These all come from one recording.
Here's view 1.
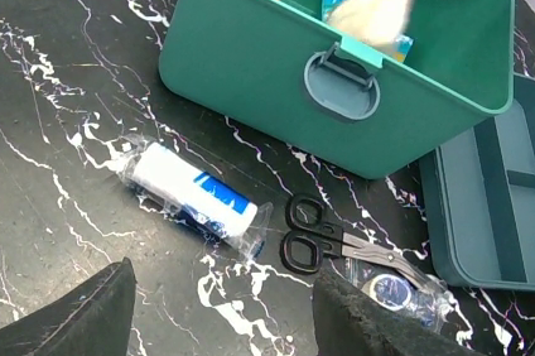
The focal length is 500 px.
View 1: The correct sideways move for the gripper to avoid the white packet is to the left.
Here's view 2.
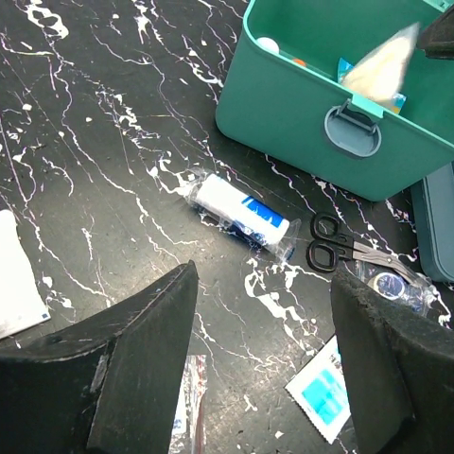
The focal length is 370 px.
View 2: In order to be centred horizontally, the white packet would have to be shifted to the left.
